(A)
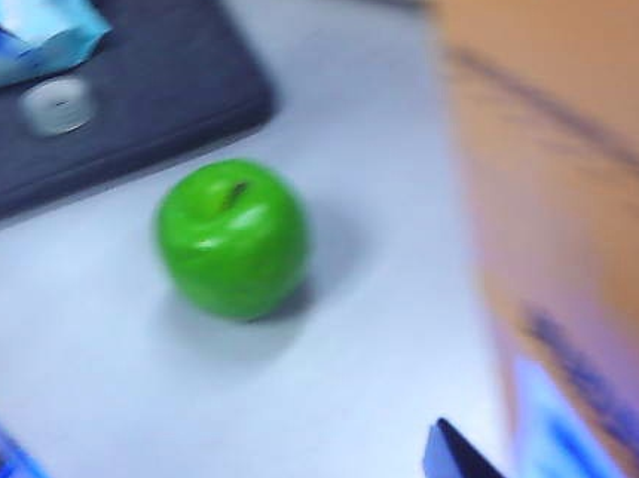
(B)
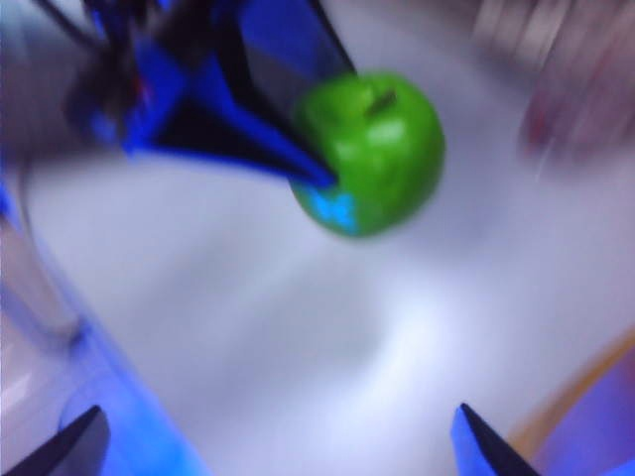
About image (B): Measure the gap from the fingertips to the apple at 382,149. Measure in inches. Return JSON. {"value_in": 5.3}
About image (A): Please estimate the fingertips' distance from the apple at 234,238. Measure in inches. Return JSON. {"value_in": 8.9}
